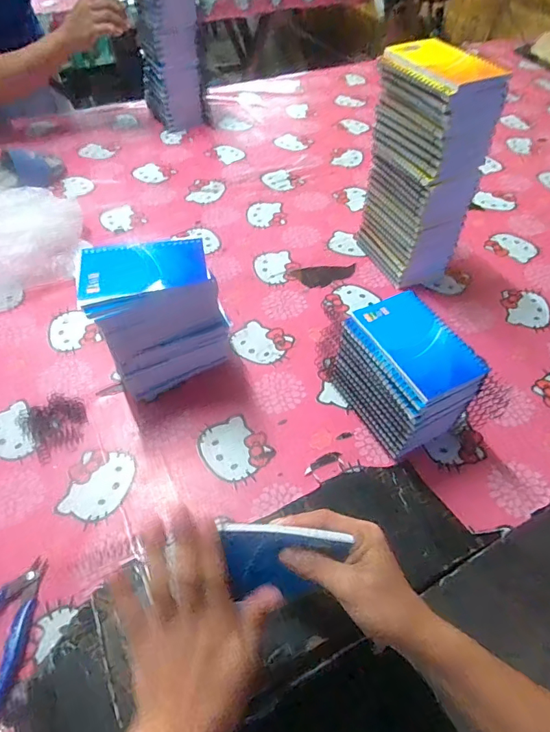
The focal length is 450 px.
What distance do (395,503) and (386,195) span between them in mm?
439

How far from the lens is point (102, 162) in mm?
973

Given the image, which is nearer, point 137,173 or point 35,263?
point 35,263

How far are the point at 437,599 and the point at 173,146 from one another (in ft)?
3.781

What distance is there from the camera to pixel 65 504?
0.488 meters

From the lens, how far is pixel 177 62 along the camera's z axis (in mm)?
990

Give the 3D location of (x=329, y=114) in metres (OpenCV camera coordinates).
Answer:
(0.138, -0.639, 1.148)

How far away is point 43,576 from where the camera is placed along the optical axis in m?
0.440

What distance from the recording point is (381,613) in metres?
0.351

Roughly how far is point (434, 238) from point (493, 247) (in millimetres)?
186

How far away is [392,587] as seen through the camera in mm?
360

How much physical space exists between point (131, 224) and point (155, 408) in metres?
0.422

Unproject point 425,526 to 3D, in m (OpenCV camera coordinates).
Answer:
(0.160, 0.171, 0.480)

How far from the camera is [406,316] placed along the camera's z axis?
498 millimetres

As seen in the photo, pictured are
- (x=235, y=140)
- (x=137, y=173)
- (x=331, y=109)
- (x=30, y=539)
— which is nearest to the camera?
(x=30, y=539)

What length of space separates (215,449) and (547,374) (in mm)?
457

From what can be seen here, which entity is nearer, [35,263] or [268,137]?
[35,263]

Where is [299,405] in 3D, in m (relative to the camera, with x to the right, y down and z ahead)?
(0.031, 0.050, 0.570)

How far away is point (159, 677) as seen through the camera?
1.075ft

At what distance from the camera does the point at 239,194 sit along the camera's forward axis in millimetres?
890

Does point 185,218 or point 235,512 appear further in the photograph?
point 185,218

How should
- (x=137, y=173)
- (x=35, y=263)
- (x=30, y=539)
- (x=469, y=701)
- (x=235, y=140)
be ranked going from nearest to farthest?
(x=469, y=701) < (x=30, y=539) < (x=35, y=263) < (x=137, y=173) < (x=235, y=140)

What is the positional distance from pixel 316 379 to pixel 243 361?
103 millimetres
